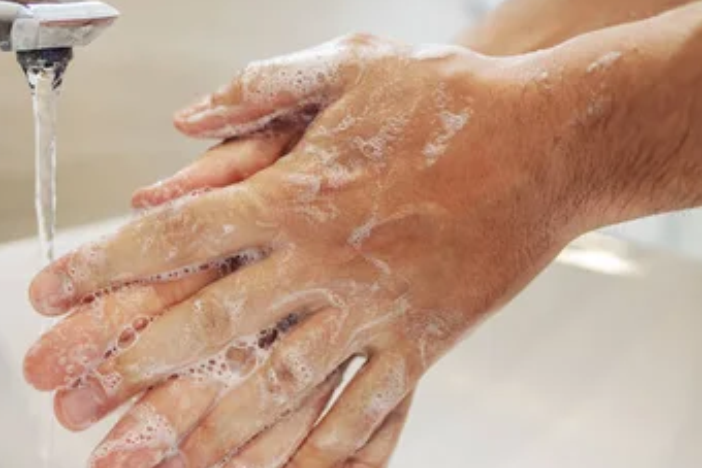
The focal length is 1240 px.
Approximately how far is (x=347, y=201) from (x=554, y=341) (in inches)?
10.0

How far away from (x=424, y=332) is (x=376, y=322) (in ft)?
0.07

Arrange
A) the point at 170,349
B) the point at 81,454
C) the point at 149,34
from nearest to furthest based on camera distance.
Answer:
the point at 170,349 → the point at 81,454 → the point at 149,34

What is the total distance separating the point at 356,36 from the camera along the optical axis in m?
0.57

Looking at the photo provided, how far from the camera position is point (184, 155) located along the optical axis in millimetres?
917

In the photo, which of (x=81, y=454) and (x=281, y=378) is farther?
(x=81, y=454)

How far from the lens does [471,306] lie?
1.76 feet

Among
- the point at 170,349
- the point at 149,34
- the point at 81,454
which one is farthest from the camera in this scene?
the point at 149,34

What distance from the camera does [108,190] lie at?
876mm

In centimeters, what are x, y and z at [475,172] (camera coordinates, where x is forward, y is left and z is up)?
(52, -5, 3)

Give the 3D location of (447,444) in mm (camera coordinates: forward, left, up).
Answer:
(717, -55, -121)

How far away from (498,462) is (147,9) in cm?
39

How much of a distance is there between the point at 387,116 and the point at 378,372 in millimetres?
111

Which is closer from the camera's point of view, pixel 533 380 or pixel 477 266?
pixel 477 266

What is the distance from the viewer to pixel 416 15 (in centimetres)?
105

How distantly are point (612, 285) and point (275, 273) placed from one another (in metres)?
0.29

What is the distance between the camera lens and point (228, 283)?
52cm

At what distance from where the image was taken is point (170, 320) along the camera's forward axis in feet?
1.69

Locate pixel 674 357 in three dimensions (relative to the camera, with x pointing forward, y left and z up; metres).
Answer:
(0.71, -0.18, -0.07)

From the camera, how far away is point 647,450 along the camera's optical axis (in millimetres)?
694

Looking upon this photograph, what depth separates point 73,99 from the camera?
32.8 inches

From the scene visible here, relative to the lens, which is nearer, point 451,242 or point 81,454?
point 451,242

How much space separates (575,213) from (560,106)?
0.05 meters
